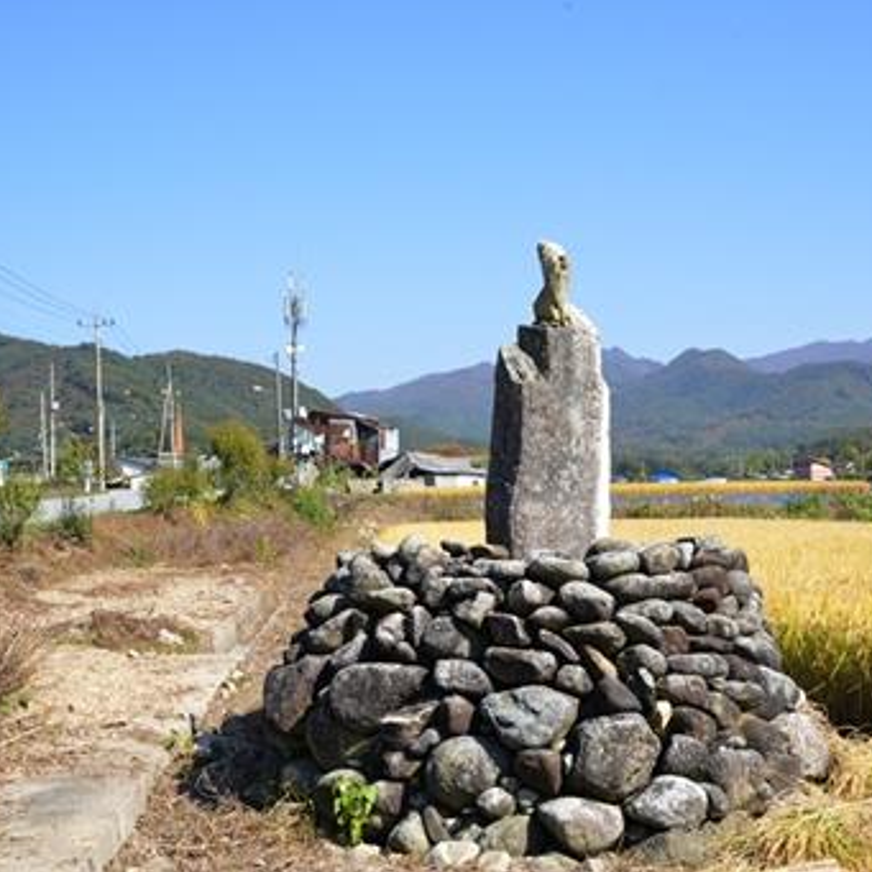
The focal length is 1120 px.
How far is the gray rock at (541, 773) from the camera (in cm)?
554.5
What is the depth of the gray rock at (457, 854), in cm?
539.3
